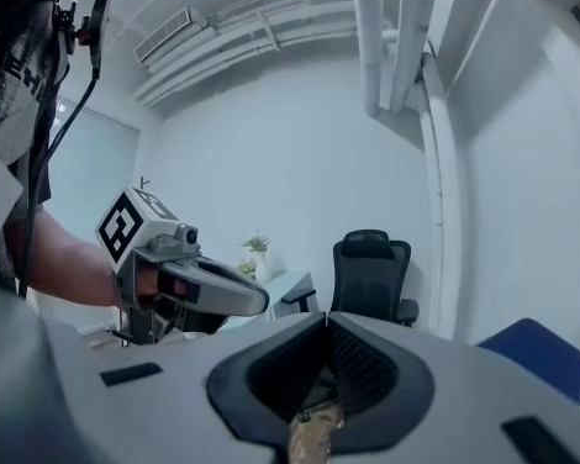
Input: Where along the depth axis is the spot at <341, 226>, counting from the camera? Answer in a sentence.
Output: The distance between the lens and the spot at <341, 226> is 1.36 m.
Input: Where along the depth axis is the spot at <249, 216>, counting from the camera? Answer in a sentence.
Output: The distance between the lens and the spot at <249, 216> is 1.69 m.
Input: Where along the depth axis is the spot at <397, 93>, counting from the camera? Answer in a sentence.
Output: The distance between the lens and the spot at <397, 93> is 0.93 m.
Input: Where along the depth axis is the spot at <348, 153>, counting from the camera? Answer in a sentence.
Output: The distance between the lens and the spot at <348, 153> is 1.33 m.
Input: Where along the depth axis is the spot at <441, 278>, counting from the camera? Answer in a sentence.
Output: The distance between the lens and the spot at <441, 278> is 0.74 m.
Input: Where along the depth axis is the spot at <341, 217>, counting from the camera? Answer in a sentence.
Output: The distance between the lens and the spot at <341, 217> is 1.36 m.
